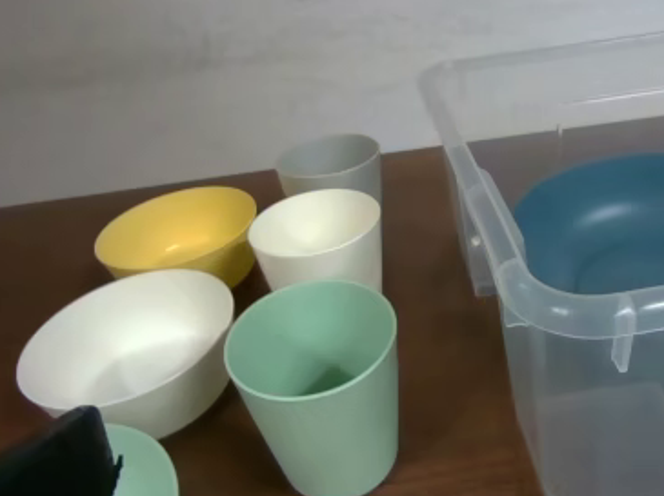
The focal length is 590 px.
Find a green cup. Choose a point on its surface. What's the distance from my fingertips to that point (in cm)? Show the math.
Where the fingertips would meet: at (395, 435), depth ≈ 9.5 cm
Green cup: at (311, 360), depth ≈ 29.8 cm
Forward = object depth - fingertip depth = 29.8 - 9.5 = 20.3 cm
Right of the fingertips ≈ -4.4 cm
Down from the fingertips ≈ 3.4 cm
Distance = sqrt(forward^2 + right^2 + down^2) = sqrt(20.3^2 + (-4.4)^2 + 3.4^2) = 21.0 cm
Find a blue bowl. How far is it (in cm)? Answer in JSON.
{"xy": [639, 222], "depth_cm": 41.2}
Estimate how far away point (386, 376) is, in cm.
24.0
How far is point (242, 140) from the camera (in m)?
0.603
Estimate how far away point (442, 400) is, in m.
0.314
